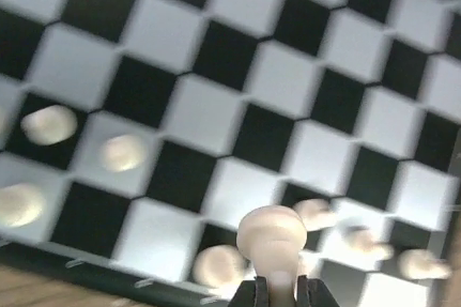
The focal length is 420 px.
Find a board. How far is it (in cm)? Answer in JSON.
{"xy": [282, 64], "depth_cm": 21.6}
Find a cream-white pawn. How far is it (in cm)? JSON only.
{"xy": [47, 126], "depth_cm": 18.2}
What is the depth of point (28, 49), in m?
0.19
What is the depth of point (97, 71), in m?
0.19
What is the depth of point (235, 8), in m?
0.21
